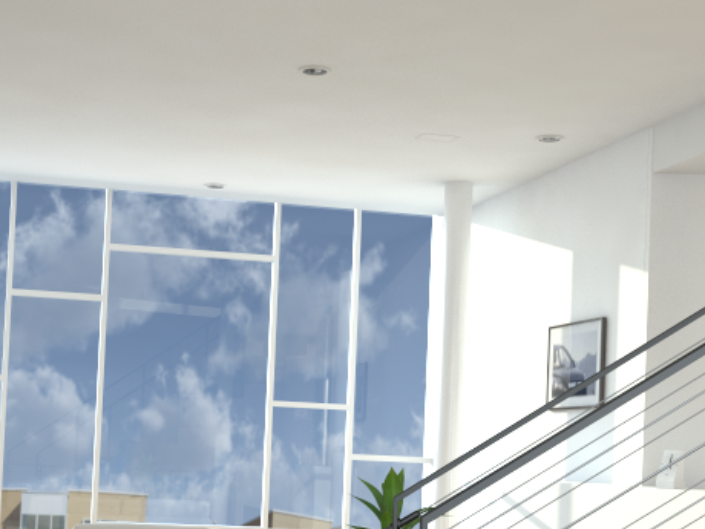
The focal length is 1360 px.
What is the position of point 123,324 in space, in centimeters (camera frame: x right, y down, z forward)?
(-133, 34, 781)

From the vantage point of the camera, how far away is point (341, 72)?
541 cm

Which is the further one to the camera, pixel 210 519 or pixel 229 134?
pixel 210 519

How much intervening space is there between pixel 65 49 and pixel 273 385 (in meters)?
3.26

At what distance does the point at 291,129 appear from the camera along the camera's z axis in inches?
249

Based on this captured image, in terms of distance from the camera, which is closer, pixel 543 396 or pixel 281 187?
pixel 543 396

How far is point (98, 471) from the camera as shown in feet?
25.0

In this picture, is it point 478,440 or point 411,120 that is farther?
point 478,440

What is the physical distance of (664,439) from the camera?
5.93 meters

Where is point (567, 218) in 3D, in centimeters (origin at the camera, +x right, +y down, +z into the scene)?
(105, -22, 685)

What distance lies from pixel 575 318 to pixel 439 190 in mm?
1324

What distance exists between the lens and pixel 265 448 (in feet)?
26.0

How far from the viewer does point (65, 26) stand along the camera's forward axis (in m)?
4.90

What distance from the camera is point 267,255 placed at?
8.08 meters

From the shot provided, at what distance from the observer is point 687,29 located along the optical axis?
4.82 metres

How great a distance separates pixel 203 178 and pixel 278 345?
1.17 meters

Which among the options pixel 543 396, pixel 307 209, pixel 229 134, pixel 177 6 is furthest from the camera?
pixel 307 209

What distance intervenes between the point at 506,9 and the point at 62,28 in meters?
1.57

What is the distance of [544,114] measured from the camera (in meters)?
5.96

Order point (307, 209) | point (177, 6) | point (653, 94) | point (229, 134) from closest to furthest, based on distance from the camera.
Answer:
point (177, 6) < point (653, 94) < point (229, 134) < point (307, 209)

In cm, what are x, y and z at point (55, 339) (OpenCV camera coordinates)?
(-170, 43, 768)

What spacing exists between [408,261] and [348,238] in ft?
1.31

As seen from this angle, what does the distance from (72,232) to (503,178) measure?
2.46 m
